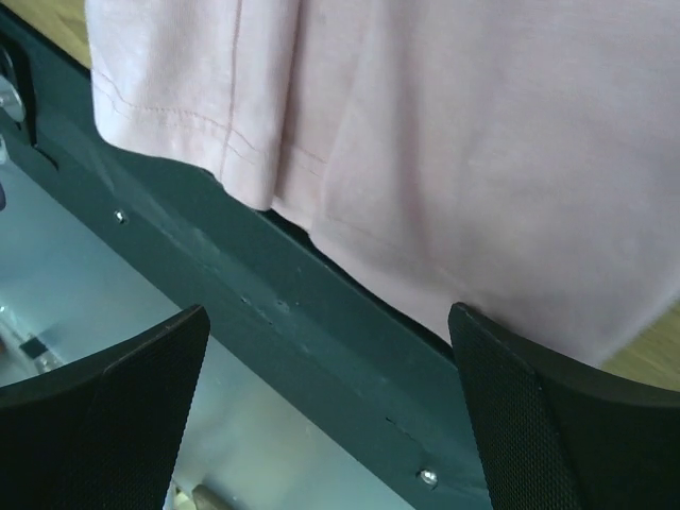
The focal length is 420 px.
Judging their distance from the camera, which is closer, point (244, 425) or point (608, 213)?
point (608, 213)

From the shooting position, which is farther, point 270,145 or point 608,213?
point 270,145

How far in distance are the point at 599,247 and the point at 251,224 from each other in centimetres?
14.7

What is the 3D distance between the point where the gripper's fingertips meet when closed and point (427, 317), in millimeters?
41

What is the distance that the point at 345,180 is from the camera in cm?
14.9

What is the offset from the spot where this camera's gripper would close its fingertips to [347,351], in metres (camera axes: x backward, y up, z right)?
(-0.063, -0.028, 0.009)

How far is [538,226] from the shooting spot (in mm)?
126

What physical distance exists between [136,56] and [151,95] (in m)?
0.015

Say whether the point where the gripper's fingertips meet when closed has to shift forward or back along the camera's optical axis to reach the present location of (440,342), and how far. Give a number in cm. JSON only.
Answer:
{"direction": "forward", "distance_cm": 2.7}

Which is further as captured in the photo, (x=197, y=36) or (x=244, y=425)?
(x=244, y=425)

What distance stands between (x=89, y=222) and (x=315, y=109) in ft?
0.778

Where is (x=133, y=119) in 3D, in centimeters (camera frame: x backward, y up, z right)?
(-17.9, 5.9, -9.1)

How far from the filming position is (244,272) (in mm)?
228

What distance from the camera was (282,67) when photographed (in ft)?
0.459

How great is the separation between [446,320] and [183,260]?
171 millimetres

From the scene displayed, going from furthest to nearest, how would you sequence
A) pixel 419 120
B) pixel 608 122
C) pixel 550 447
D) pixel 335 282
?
pixel 335 282, pixel 419 120, pixel 608 122, pixel 550 447

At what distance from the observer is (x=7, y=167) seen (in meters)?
0.337

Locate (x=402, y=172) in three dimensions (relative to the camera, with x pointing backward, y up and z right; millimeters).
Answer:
(-138, 28, 20)

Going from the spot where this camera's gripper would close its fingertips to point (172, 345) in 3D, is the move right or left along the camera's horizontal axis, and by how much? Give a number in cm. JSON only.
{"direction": "left", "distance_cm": 4.2}

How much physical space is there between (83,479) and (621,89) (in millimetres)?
144

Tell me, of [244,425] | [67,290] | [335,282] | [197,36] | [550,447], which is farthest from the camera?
[67,290]

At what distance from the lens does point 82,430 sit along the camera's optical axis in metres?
0.077

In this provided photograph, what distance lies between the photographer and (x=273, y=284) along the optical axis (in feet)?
0.716

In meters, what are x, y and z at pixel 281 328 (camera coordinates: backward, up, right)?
(-0.234, -0.040, -0.035)

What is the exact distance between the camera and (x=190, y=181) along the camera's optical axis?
0.214m

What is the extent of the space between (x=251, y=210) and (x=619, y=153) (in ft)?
0.486

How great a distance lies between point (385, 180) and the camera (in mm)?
141
